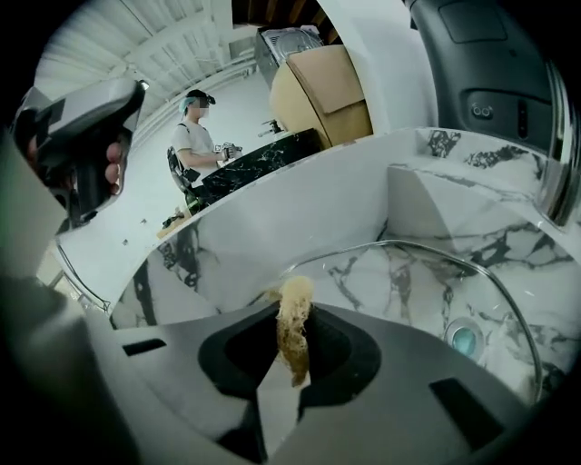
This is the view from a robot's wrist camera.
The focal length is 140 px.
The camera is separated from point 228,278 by 6.6 inches.
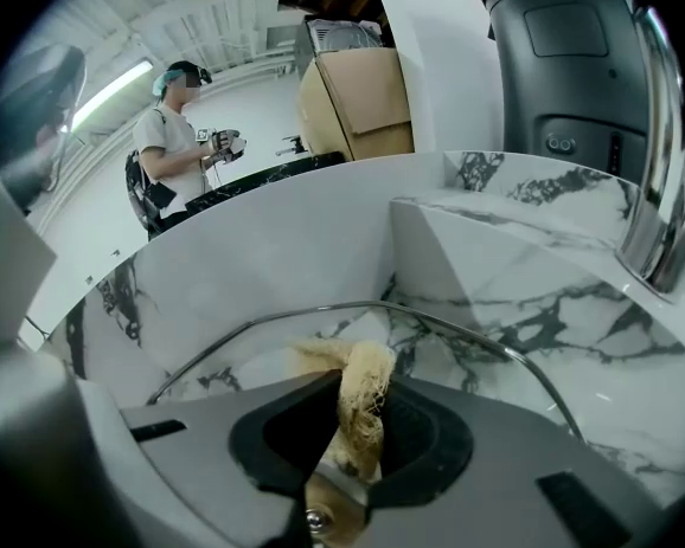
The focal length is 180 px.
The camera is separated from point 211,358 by 6.8 inches.
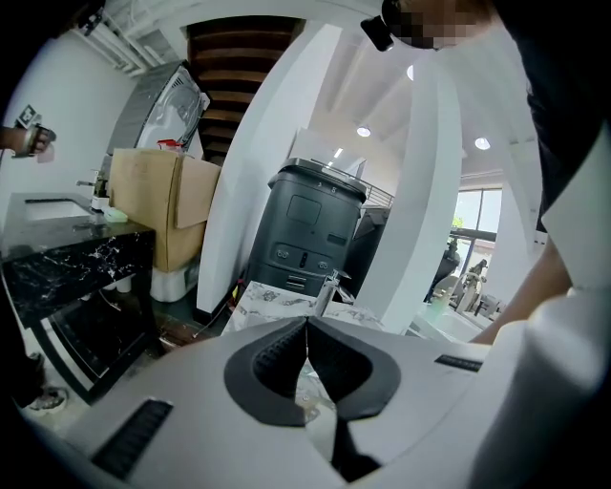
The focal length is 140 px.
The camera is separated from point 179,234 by 18.1 inches.
